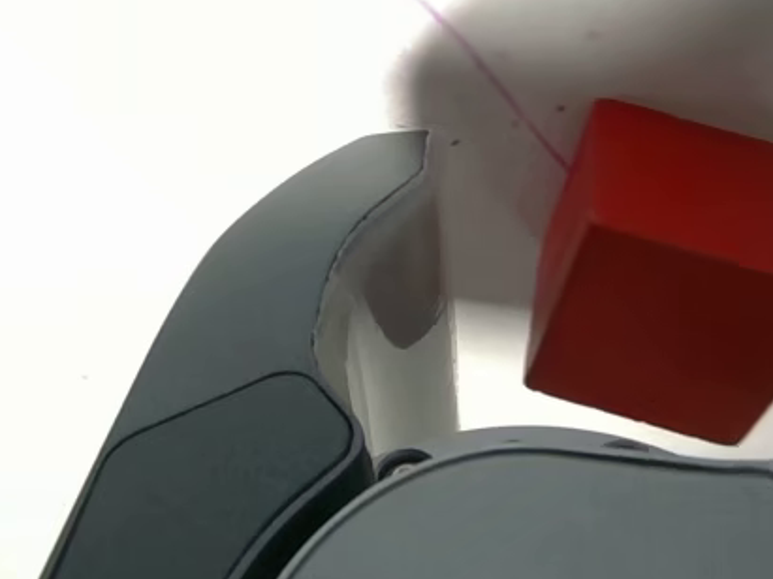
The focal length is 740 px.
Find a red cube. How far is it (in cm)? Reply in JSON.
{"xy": [694, 281], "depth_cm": 11.1}
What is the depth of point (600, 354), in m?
0.123
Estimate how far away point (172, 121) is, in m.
0.162
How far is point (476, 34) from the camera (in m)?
0.136
